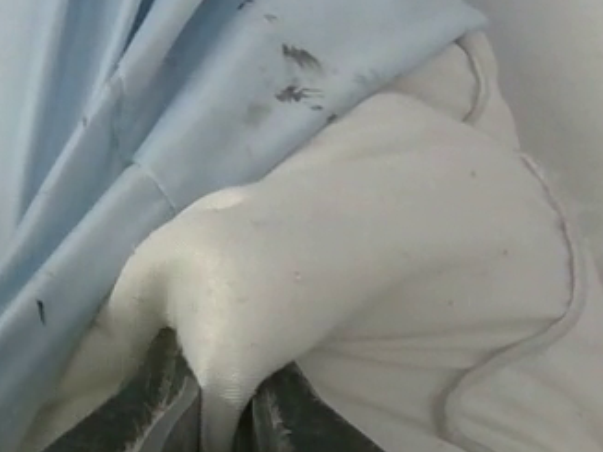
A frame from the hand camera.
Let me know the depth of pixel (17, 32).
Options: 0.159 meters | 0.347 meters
0.159 meters
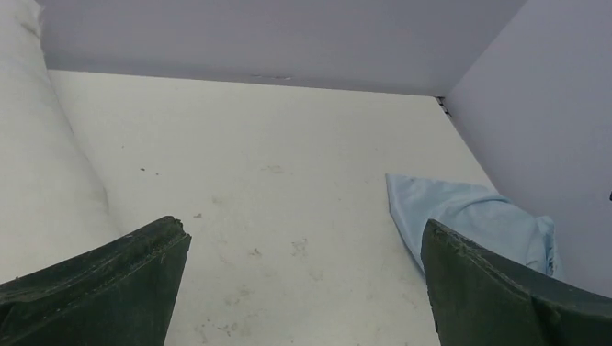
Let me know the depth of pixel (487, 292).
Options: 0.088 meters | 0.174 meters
0.088 meters
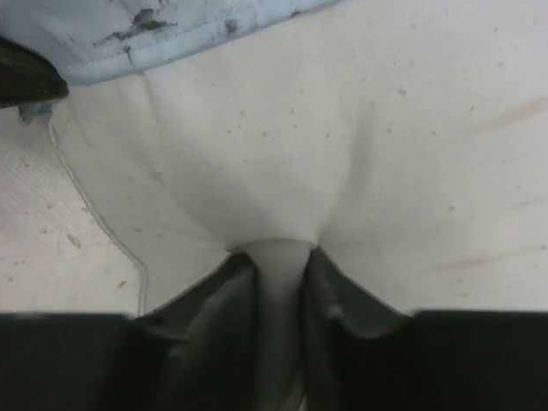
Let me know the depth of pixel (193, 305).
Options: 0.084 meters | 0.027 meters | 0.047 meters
0.084 meters
